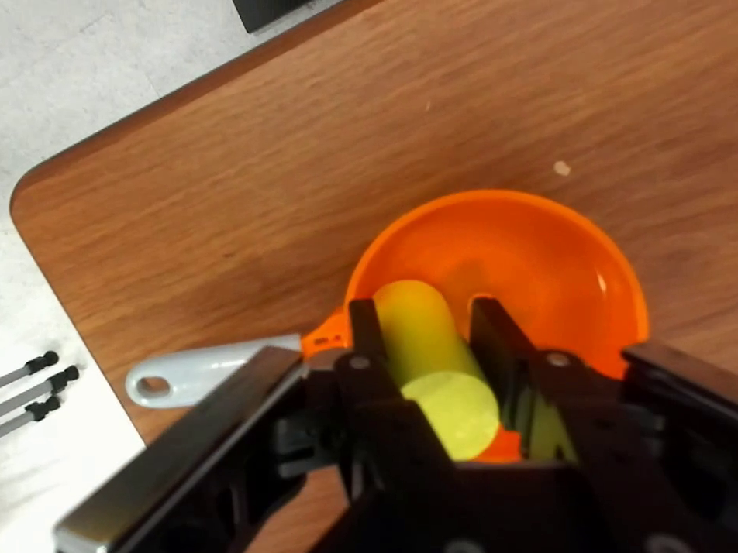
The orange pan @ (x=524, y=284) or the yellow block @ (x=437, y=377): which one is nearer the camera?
The yellow block
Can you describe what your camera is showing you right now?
My gripper is holding a yellow cylinder over an orange toy-like pan with a pale handle. The pan sits on a wood-grain tabletop, and a light grey floor shows past the table's edge.
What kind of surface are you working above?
I'm working above a brown wood-grain tabletop.
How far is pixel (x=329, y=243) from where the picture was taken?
About 21.6 cm
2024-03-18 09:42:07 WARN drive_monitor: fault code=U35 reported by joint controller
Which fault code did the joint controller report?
Fault code U35
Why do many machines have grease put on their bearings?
Grease reduces friction and wear between the moving parts.
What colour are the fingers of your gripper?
My gripper's fingers are black.
